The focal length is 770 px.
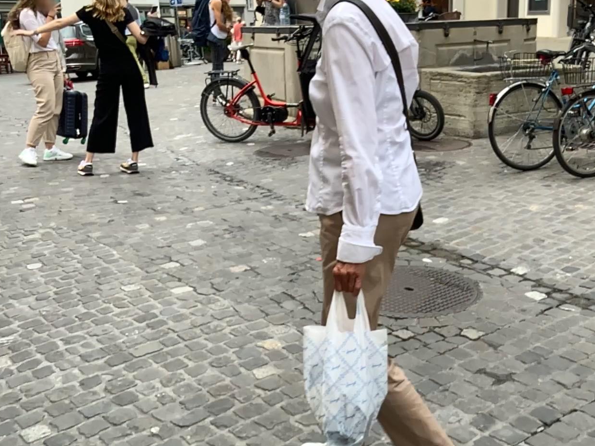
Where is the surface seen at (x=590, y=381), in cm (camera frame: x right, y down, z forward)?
(109, 59, 280)

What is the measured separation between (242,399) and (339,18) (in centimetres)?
155

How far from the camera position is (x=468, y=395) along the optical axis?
2729 millimetres

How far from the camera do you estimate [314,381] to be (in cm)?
179

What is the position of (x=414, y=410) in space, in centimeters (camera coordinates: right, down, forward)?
(30, 48, 193)

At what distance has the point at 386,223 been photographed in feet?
6.13

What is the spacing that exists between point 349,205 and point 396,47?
1.28 ft

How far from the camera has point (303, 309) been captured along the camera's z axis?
11.9 ft

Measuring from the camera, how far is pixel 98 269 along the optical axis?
4308 mm

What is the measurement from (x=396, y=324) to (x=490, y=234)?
146cm

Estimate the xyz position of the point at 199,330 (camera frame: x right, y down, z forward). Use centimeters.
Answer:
(-43, 48, 340)

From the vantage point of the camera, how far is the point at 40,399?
114 inches

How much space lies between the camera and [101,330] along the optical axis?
347 centimetres

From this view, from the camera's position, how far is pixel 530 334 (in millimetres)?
3232

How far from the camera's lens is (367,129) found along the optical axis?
5.75 feet
